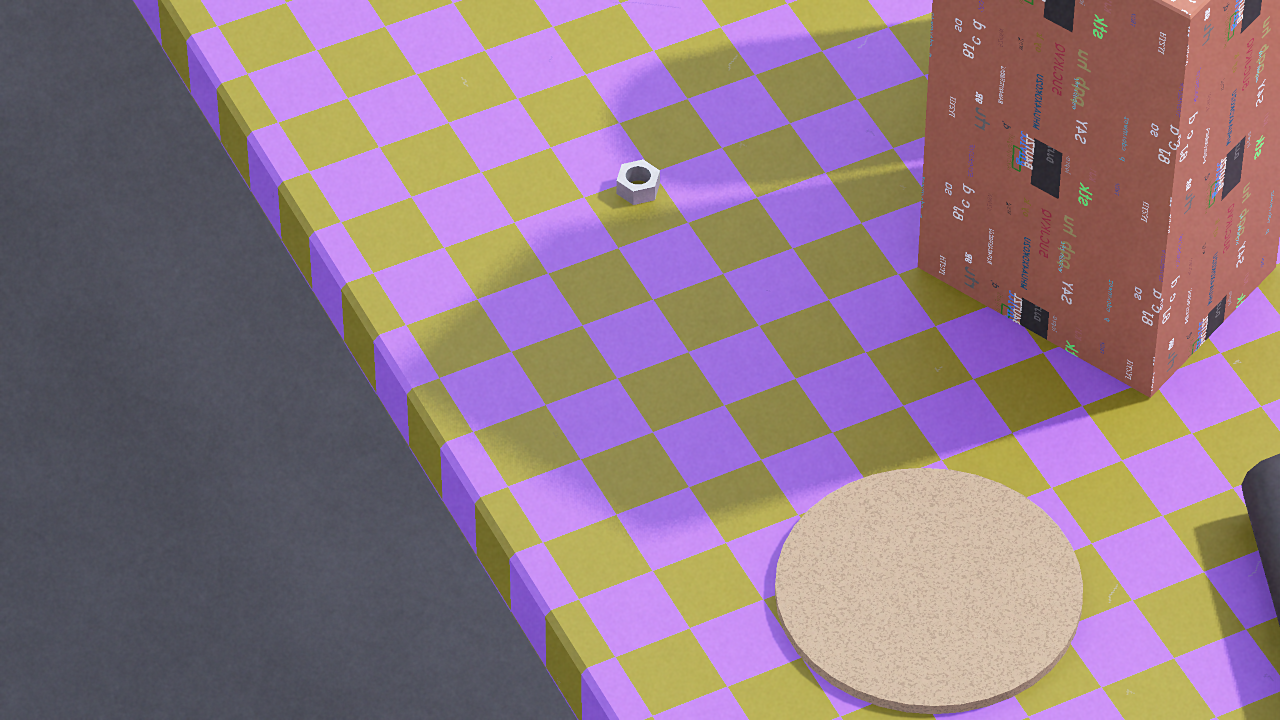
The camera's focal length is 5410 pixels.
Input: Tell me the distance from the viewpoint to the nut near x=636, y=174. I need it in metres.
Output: 1.78
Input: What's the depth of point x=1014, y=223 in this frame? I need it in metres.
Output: 1.71
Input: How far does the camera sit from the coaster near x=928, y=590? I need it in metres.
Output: 1.66
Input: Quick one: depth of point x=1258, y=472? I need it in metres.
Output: 1.67
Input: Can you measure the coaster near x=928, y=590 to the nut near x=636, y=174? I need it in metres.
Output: 0.20
